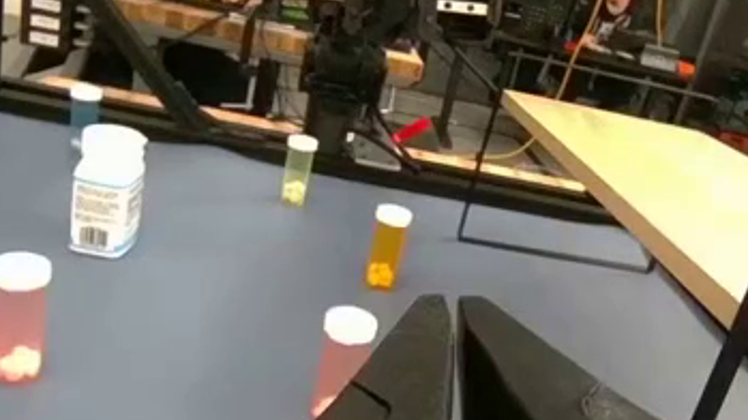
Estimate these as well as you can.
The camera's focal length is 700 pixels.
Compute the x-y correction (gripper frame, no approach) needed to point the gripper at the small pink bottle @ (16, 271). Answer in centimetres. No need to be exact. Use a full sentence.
The sideways and vertical offset from the gripper's axis to the small pink bottle @ (16, 271) is 19 centimetres left and 9 centimetres down.
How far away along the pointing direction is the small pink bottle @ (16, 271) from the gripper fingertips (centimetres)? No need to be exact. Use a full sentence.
For the fingertips to be even with the small pink bottle @ (16, 271), the arm must advance 20 centimetres.
